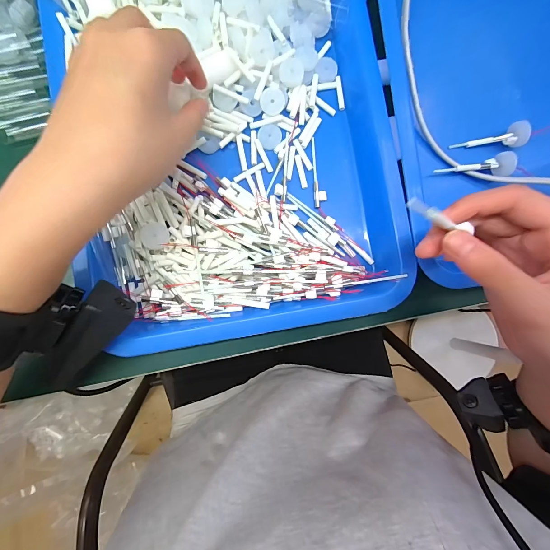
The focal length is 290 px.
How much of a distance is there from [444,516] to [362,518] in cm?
5.6

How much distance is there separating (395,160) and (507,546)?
0.286m

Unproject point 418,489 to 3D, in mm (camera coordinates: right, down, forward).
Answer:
(110, 165, 226)

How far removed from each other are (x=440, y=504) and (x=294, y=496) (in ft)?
0.361

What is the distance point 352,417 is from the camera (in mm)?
359

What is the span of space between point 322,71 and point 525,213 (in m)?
0.206

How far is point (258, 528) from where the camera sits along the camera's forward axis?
21.7 centimetres

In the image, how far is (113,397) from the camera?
76.8 cm

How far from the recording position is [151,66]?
0.155 meters

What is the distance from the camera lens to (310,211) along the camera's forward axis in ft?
0.850

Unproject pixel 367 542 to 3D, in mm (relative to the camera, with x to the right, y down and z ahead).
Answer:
(61, 175, 192)

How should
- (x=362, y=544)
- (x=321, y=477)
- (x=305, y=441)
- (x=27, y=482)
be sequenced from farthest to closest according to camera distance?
(x=27, y=482) → (x=305, y=441) → (x=321, y=477) → (x=362, y=544)

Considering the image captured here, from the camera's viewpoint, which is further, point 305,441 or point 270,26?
point 305,441

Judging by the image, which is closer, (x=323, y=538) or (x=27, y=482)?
(x=323, y=538)

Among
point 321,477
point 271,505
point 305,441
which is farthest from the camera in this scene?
point 305,441

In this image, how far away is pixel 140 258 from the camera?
0.236m

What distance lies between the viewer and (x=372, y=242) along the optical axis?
26.2cm

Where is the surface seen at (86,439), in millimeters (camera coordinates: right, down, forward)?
(-411, 358, 640)

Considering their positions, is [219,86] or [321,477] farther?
[321,477]

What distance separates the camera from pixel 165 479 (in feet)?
1.004

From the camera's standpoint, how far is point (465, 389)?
257 mm

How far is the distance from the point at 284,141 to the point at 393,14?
129 mm

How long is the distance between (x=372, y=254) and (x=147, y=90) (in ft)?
0.665
